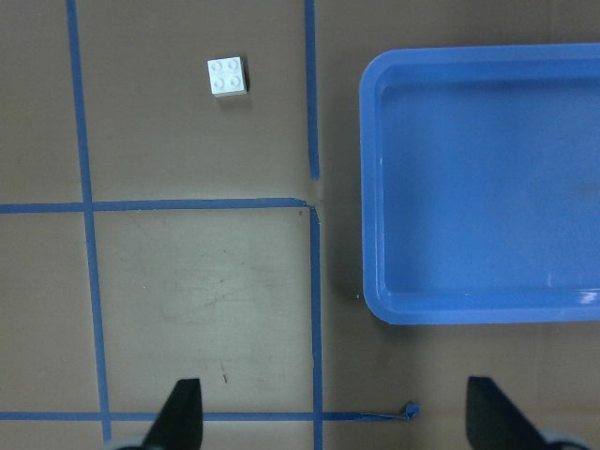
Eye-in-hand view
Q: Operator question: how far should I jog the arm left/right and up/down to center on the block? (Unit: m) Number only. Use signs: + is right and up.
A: [-0.087, 0.179]
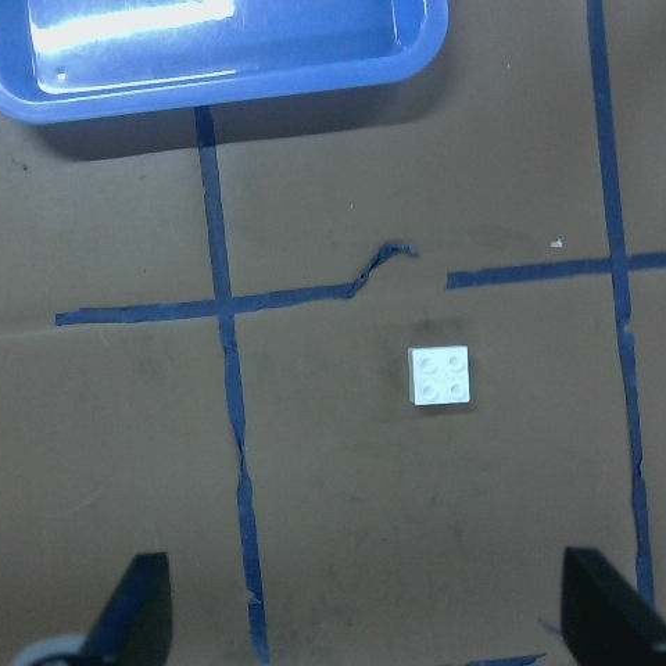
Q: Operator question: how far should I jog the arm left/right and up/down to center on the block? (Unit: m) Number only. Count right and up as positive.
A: [0.057, 0.019]
